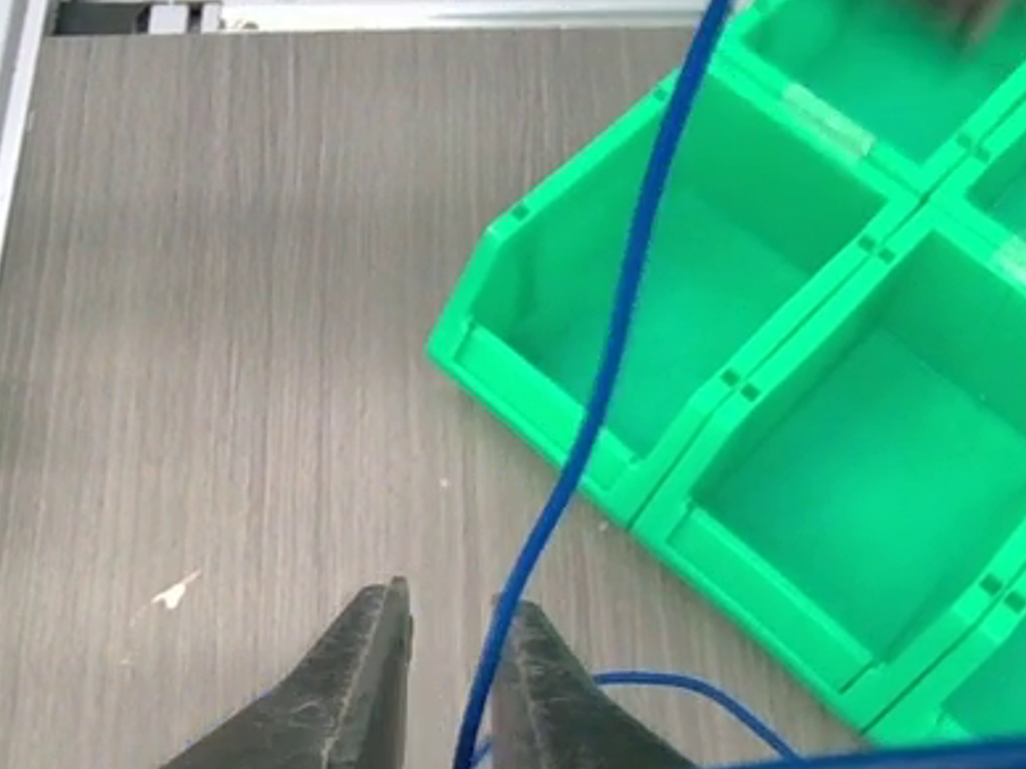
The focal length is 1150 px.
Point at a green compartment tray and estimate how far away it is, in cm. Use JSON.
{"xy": [892, 461], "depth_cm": 51.2}
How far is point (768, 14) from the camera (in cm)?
51.8
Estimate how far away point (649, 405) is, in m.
0.523
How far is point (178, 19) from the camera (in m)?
0.650
